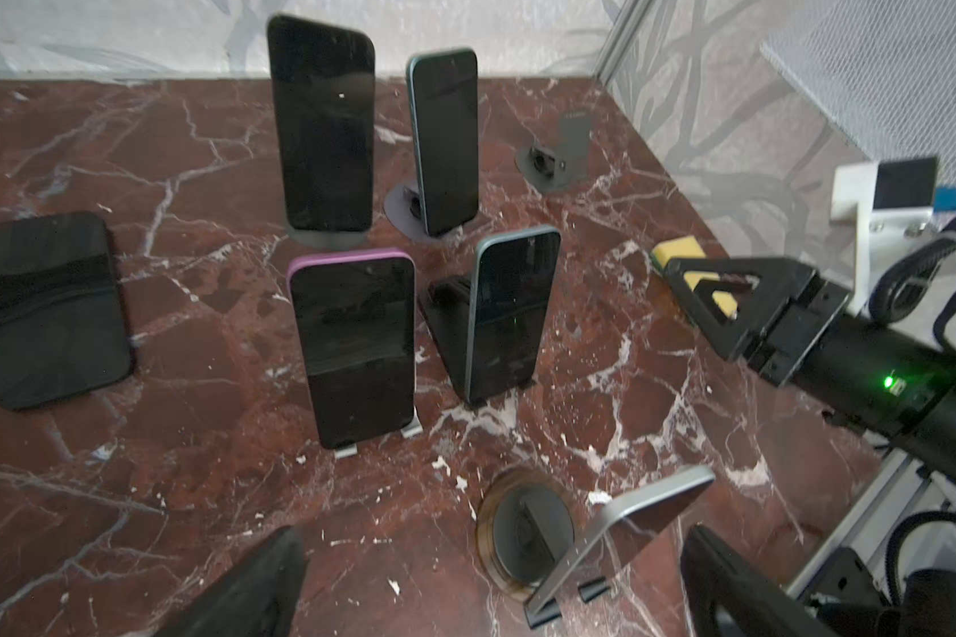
grip width for the purple-edged phone near (352, 291) ... 7 cm
deeper object, the purple-edged phone near (352, 291) vs the dark phone near (321, 56) ... the dark phone
